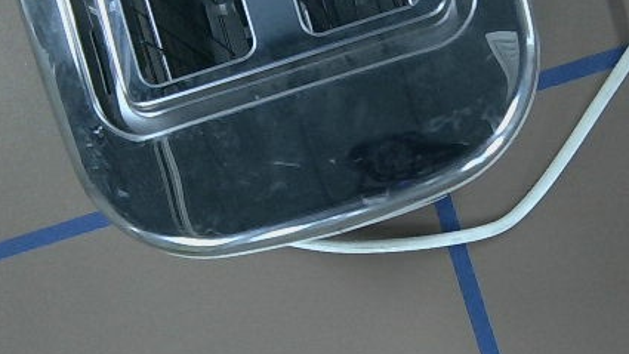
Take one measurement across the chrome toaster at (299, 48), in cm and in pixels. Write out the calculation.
Real size: about 15.5 cm
Edges: (34, 48), (536, 48)
Apparent size = 536 - 34 = 502 px
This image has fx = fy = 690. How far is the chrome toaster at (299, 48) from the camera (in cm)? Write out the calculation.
Depth = focal length * real size / apparent size = 690 * 15.5 / 502 = 21.3 cm
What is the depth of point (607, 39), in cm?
37.9
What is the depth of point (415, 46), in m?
0.204
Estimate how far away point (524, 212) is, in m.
0.379
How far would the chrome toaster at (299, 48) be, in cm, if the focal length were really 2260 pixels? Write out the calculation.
Depth = focal length * real size / apparent size = 2260 * 15.5 / 502 = 69.8 cm
